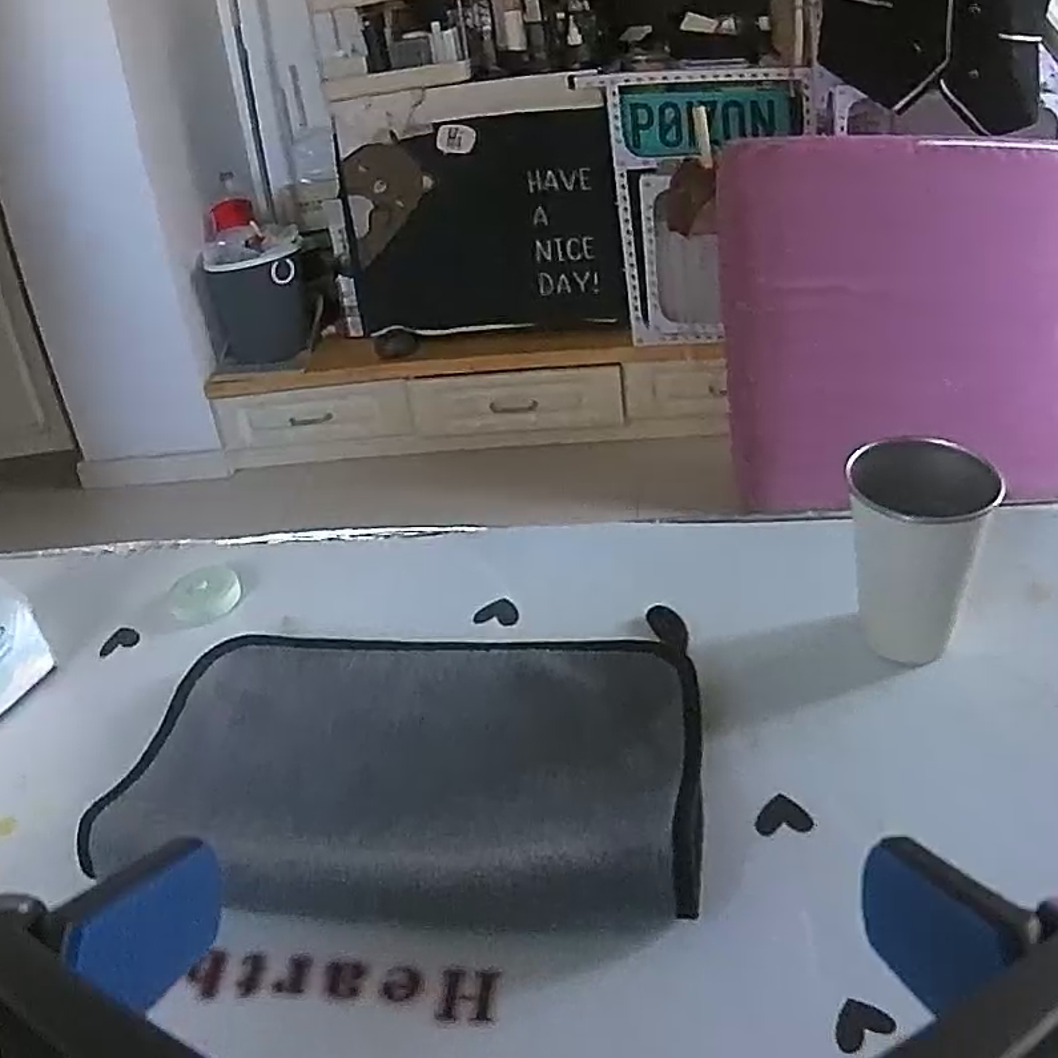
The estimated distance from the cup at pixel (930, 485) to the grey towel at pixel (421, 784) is 30.8 cm.
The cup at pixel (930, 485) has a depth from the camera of 50.1 cm.
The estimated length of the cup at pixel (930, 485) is 11.5 cm.
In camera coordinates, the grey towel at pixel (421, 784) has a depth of 47.9 cm.
